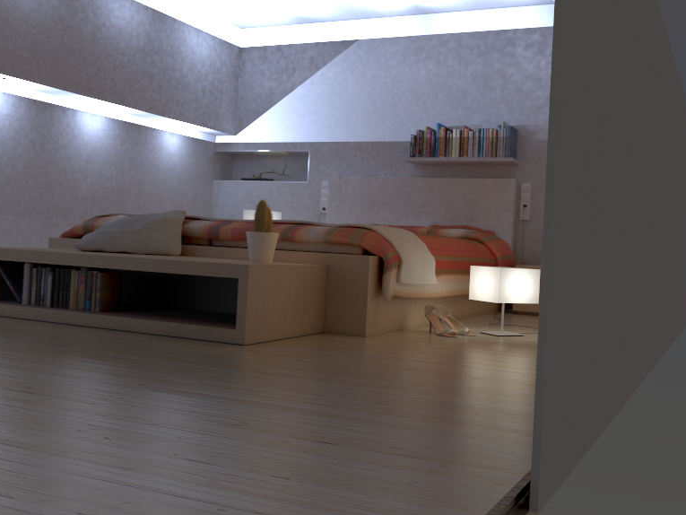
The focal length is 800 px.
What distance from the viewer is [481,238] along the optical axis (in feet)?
17.3

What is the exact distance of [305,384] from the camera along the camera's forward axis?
2.26 m

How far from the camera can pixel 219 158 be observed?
7.63 m

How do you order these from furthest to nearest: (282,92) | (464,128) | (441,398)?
(282,92)
(464,128)
(441,398)

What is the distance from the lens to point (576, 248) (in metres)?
1.41

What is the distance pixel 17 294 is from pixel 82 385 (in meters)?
1.78

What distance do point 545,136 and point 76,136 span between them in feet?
11.8

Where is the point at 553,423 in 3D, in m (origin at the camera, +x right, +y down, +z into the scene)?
(0.35, 0.27, 1.31)

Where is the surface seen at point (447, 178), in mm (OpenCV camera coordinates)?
(853, -645, 6420)

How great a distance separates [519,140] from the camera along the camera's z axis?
20.6 feet

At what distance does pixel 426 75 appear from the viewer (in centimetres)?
662

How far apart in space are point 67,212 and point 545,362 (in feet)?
17.5

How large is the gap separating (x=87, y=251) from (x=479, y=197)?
342 cm

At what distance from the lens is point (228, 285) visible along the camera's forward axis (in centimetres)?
373

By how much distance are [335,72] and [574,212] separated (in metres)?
5.85

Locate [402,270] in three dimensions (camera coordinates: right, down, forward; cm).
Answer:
(27, 6, 367)

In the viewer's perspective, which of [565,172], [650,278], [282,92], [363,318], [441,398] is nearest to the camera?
[565,172]

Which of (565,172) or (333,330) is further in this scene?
(333,330)

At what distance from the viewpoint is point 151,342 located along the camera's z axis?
3000mm

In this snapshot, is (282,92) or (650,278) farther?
(282,92)

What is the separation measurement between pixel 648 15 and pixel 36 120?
4.56m

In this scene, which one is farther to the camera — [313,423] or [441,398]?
[441,398]

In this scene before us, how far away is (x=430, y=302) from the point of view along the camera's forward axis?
13.9 feet
